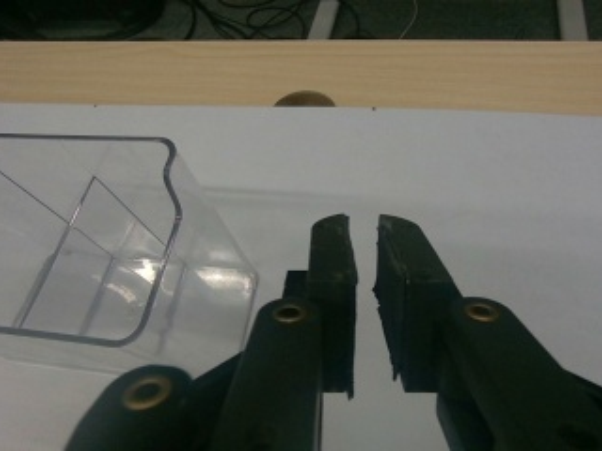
What's the distance from my viewpoint to the organiser at pixel x=70, y=247, in inches?
8.8

At what distance from the camera does pixel x=552, y=324 appear, in inches?
6.9

how far apart pixel x=426, y=126 and the organiser at pixel x=70, y=247
I need it in inches.
8.3

